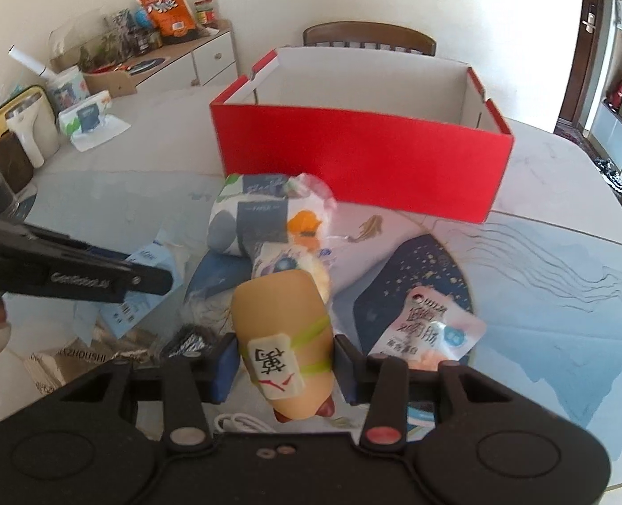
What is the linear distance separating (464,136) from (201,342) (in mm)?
264

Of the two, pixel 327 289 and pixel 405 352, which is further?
pixel 327 289

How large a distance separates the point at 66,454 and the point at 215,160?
0.41 m

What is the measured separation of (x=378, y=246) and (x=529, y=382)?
0.602 ft

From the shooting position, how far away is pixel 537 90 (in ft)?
3.05

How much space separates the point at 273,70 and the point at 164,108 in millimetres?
280

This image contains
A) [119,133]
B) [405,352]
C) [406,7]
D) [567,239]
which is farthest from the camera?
[406,7]

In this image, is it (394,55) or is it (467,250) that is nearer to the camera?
(467,250)

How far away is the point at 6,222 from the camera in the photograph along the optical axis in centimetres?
14.7

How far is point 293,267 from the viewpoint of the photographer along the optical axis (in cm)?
23.5

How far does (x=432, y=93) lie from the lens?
414mm

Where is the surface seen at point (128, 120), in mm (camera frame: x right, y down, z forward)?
(-358, -269, 551)

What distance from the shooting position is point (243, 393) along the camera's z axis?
21.8cm

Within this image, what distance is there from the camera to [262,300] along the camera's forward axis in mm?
135

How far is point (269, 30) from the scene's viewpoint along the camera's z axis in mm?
1039

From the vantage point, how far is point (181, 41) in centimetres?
91.8

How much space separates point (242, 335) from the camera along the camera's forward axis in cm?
13.3

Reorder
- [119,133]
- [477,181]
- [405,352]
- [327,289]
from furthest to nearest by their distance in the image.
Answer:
[119,133], [477,181], [327,289], [405,352]

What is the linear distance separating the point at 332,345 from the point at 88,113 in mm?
641

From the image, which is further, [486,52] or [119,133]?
[486,52]

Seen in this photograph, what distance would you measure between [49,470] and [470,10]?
130.5cm

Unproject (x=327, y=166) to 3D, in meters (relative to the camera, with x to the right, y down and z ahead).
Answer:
(0.017, -0.082, 0.313)

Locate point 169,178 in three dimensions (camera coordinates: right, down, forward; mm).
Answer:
(-183, -99, 398)
